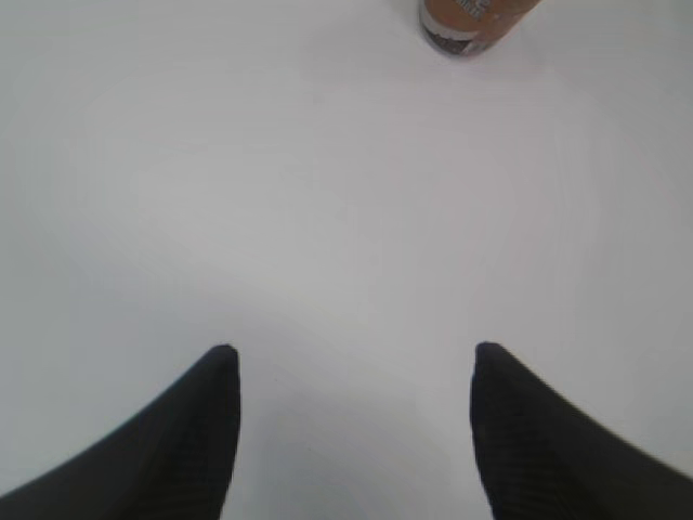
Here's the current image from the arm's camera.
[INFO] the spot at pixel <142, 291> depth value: 285 millimetres
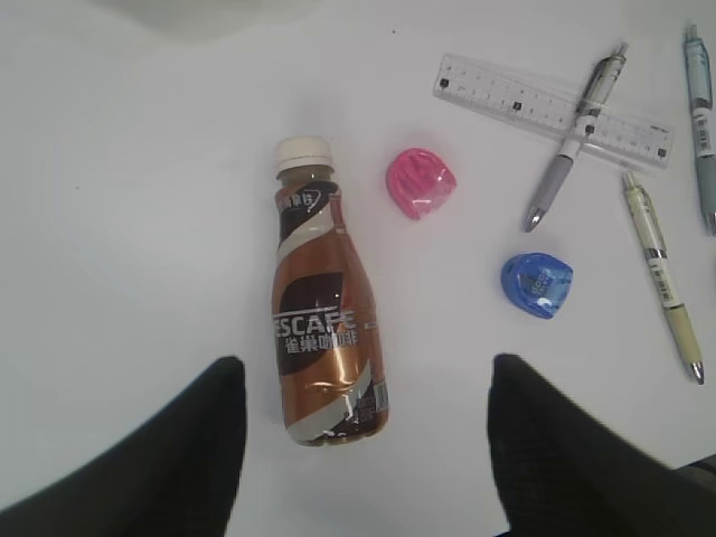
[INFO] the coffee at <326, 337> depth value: 279 millimetres
